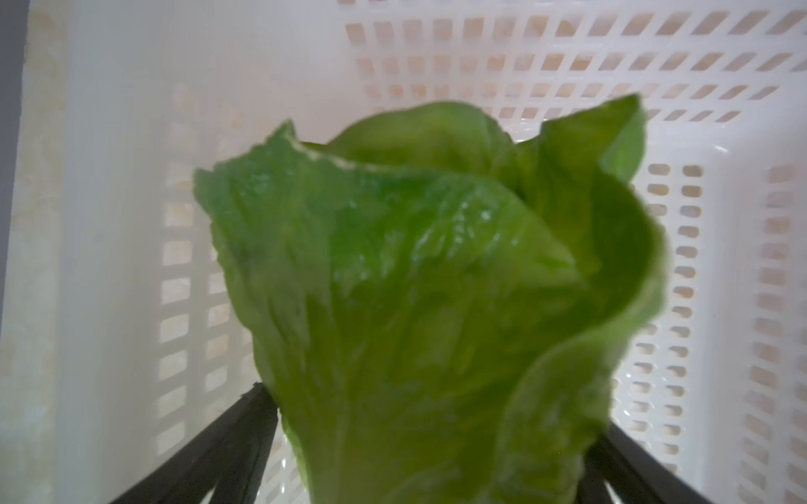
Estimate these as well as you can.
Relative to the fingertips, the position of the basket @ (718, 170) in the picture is higher.
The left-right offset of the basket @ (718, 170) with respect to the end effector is 15.9 centimetres right.
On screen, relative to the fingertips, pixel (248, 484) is lower.
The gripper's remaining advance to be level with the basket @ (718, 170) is 7.8 centimetres.
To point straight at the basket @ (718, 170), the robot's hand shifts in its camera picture up.
